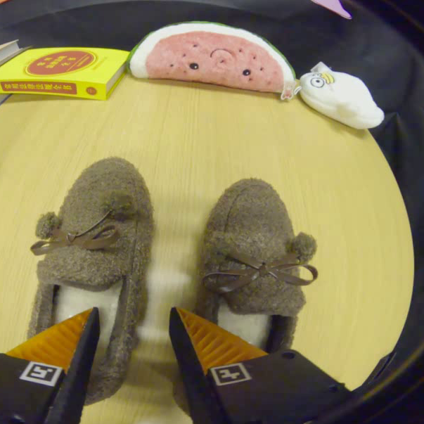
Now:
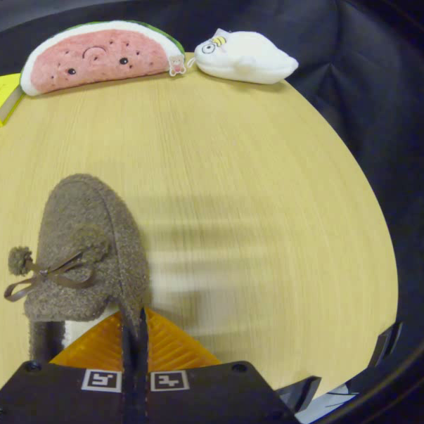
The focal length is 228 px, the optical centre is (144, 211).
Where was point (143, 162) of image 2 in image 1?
[270, 180]
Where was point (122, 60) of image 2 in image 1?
[246, 71]
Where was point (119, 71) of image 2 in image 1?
[238, 80]
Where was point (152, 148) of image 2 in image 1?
[276, 169]
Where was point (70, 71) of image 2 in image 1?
[192, 65]
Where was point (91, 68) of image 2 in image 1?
[215, 69]
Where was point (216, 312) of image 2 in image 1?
[312, 323]
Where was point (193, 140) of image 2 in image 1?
[305, 169]
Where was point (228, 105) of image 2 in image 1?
[325, 141]
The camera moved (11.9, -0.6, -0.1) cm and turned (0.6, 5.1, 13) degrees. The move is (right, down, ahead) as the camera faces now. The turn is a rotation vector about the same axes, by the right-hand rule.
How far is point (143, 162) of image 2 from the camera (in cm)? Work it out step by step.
In image 1: (270, 180)
Lens distortion: too large to triangulate
Estimated depth ~ 25.6 cm
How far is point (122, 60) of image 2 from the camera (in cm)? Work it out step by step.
In image 1: (246, 71)
Lens distortion: too large to triangulate
Estimated depth ~ 30.1 cm
